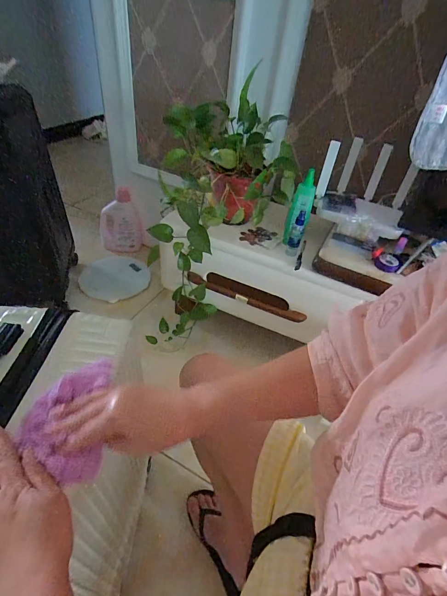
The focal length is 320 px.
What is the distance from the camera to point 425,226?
28.49 inches

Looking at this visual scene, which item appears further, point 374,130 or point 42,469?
point 374,130

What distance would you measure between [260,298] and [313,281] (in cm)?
15.5

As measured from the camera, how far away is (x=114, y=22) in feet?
2.862

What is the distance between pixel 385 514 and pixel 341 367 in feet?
0.504

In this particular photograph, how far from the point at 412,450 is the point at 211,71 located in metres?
0.983

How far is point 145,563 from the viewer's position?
2.201 ft

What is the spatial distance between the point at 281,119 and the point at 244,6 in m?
0.225

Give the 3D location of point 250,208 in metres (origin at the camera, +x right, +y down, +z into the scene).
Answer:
(0.067, -0.222, 0.792)

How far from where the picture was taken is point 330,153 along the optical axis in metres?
0.825

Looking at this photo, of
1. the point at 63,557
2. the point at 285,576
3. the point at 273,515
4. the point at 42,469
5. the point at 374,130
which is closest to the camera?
the point at 63,557

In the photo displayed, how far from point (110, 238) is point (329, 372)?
1109 mm

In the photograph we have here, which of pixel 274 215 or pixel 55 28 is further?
pixel 55 28

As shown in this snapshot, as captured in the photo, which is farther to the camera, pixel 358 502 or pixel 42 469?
pixel 42 469

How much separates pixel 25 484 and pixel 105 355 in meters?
0.163

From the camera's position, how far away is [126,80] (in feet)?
3.324

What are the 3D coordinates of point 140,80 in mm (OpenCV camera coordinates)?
(-262, -683, 1004)

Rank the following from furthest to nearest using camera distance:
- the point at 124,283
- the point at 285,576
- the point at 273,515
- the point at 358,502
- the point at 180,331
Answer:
the point at 124,283
the point at 180,331
the point at 273,515
the point at 285,576
the point at 358,502

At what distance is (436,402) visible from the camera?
0.655 feet

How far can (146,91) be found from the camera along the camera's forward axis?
104.2 centimetres

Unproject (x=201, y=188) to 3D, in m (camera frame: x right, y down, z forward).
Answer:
(-0.050, -0.245, 0.716)

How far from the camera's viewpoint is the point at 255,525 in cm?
47.4

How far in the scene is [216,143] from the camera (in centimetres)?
75.0
